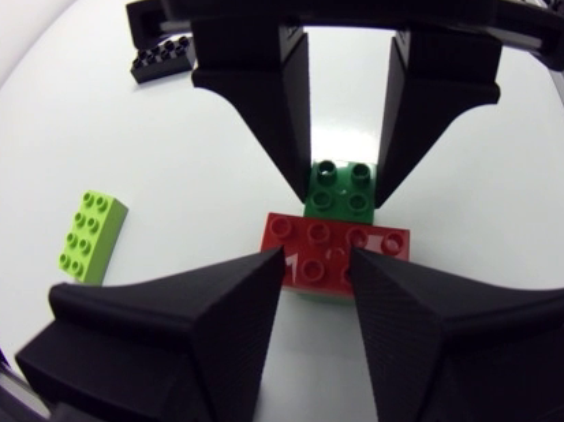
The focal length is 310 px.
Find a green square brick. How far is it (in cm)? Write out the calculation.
Position in the image: (339, 200)
Edges: (309, 189), (373, 194)
Size in pixels = sqrt((373 - 309)^2 + (194 - 189)^2) = 64 px
Actual size: about 2.9 cm
Distance = focal length * actual size / size in pixels = 310 * 2.9 / 64 = 14.0 cm
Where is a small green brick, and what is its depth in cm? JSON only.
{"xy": [90, 238], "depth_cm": 16.2}
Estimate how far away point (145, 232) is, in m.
0.183
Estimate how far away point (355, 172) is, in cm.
14.2
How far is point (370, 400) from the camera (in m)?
0.125
